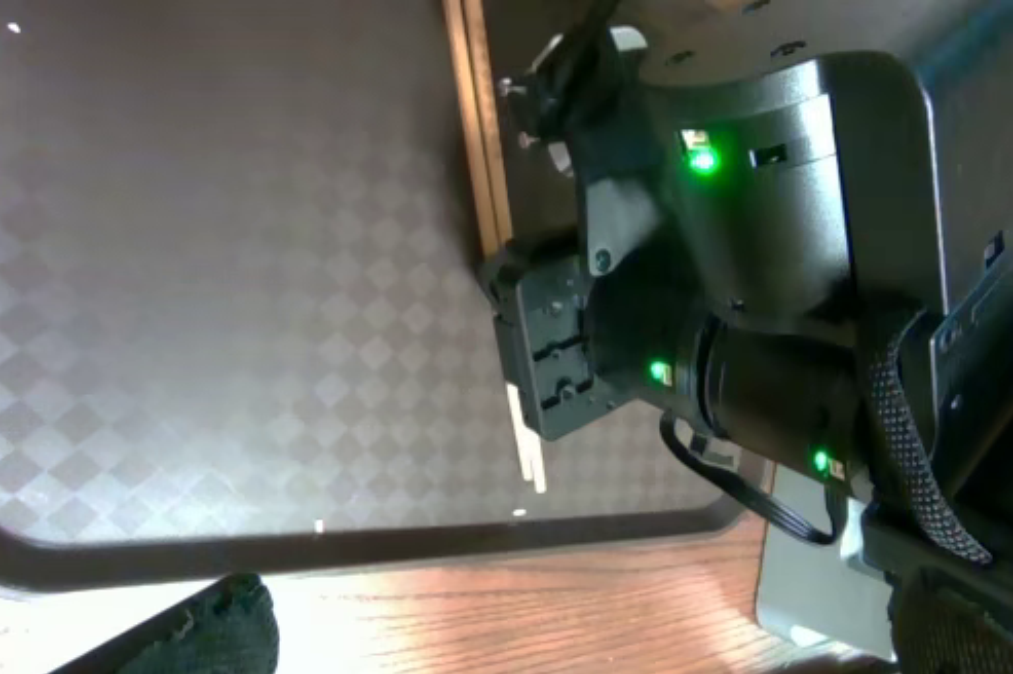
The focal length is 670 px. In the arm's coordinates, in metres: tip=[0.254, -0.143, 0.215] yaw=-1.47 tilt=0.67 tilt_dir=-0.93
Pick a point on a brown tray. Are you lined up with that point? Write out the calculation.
Brown tray: pixel (210, 389)
Spot straight below the gripper: (275, 389)
Offset right in the image ≈ -0.024 m
Offset up in the image ≈ 0.002 m
Image right, in the arm's axes = (cos(yaw), sin(yaw)) = (cos(-1.47), sin(-1.47)) = (0.101, -0.995)
Image up, in the arm's axes = (-sin(yaw), cos(yaw)) = (0.995, 0.101)
Move = offset right · image right + offset up · image up = -0.024 · (0.101, -0.995) + 0.002 · (0.995, 0.101) = (0.000, 0.024) m
Target = tip + move = (0.254, -0.143) + (0.000, 0.024) = (0.254, -0.119) m
Distance to move = √(0.000² + 0.024²) = 0.024 m
Lined up (within 0.02 m)? 0.024 ≥ 0.02, so no
